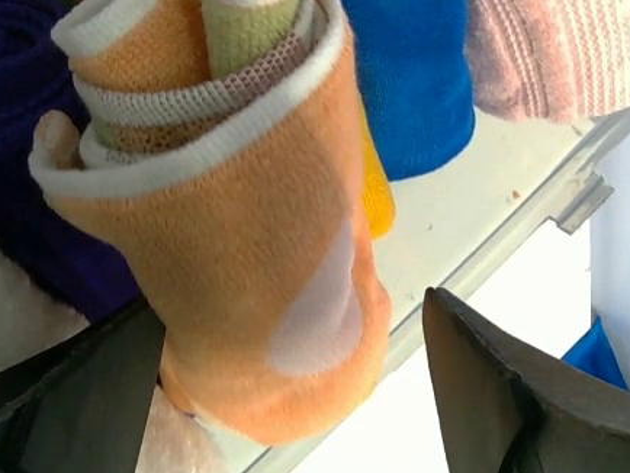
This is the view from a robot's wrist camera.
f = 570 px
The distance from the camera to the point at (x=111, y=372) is 11 centimeters.
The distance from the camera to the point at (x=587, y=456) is 6 centimeters.
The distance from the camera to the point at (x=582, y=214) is 26 centimeters.
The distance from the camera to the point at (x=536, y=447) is 8 centimeters.
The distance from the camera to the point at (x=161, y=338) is 14 centimeters.
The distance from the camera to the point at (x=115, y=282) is 16 centimeters.
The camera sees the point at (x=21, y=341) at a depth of 12 centimeters.
